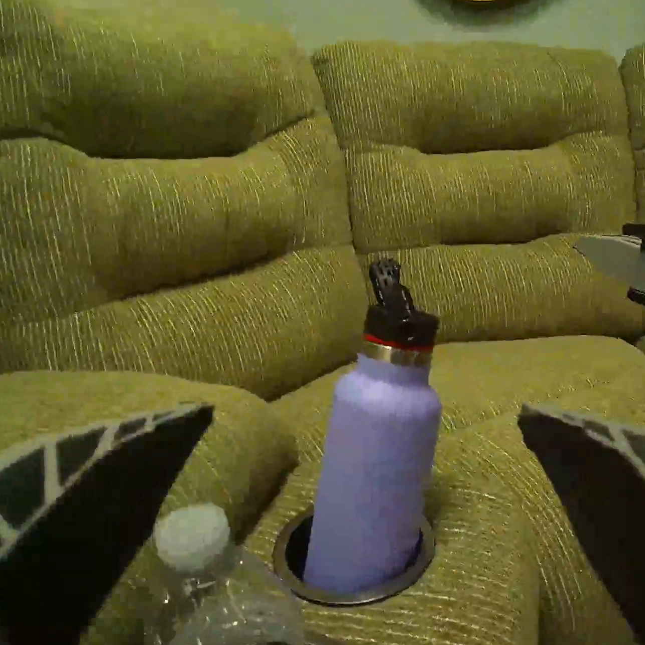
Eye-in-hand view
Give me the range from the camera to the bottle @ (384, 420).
I'd estimate 0.295 meters.
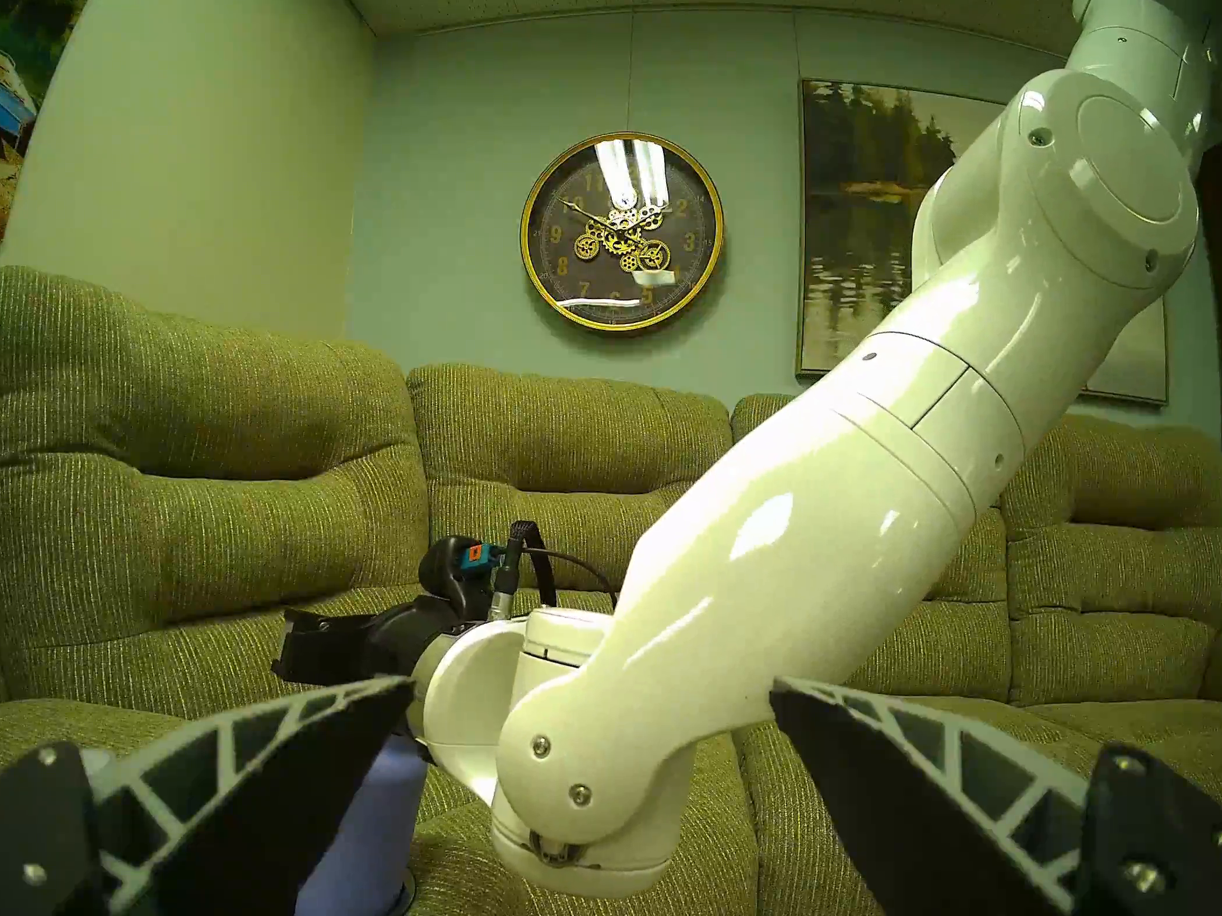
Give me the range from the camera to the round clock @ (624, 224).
I'd estimate 1.612 meters.
